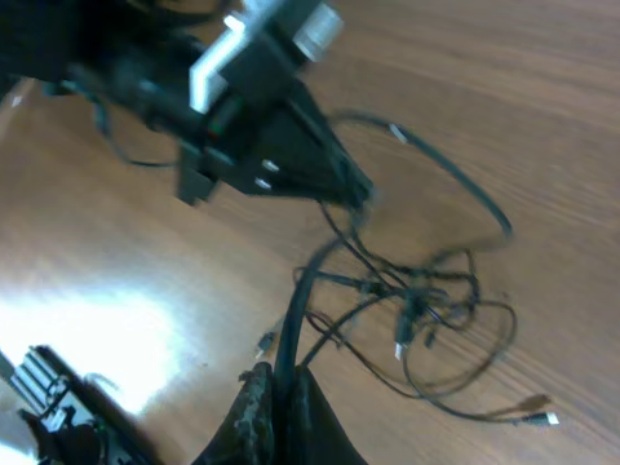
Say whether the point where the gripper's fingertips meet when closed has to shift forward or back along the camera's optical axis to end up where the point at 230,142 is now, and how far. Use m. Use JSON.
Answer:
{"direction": "forward", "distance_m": 0.115}

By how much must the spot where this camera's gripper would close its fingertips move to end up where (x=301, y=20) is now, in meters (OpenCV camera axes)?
(0.002, -0.121, 0.075)

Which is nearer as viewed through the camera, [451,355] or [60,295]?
[451,355]

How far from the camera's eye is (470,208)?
1.520 ft

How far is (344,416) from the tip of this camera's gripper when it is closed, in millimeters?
409

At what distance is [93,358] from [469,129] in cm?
59.7

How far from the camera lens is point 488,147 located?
46.9 cm

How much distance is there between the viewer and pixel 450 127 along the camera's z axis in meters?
0.488

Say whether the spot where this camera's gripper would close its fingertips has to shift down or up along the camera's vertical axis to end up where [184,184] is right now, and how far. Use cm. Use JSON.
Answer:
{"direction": "up", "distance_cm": 6.1}

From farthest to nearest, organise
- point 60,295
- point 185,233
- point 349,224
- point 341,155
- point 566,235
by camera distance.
point 60,295 > point 185,233 > point 349,224 > point 566,235 > point 341,155

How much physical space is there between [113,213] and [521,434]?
1.991 ft

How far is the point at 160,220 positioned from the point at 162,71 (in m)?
0.419

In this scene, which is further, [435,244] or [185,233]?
[185,233]

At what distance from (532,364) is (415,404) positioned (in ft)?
0.396

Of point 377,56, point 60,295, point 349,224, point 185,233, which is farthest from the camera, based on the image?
point 60,295

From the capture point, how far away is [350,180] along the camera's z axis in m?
0.245

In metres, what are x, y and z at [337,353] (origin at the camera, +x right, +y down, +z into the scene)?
(0.031, 0.138, 0.481)

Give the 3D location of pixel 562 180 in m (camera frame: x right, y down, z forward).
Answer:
(0.256, -0.053, 0.438)

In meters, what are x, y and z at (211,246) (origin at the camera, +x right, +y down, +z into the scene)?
(-0.136, 0.019, 0.570)

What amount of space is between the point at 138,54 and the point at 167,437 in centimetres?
48.9

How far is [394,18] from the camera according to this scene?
0.541 metres

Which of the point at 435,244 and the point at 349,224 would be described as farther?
the point at 349,224

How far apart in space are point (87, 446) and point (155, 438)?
3.25 inches

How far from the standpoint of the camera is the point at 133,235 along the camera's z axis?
622mm

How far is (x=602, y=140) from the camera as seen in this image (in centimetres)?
43.3

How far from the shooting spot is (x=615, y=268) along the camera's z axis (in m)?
0.408

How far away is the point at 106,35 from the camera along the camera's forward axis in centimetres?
22.0
